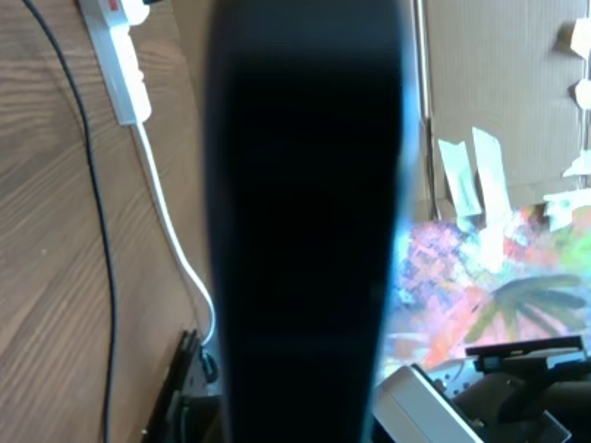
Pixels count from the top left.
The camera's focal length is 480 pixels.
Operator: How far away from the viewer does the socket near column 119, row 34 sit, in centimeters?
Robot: 52.2 cm.
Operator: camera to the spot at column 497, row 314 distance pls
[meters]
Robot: 1.129 m.
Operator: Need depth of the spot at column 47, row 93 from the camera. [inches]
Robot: 16.0 in.
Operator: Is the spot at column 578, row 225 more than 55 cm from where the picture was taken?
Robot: Yes.
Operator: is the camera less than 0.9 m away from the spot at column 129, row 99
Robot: Yes.
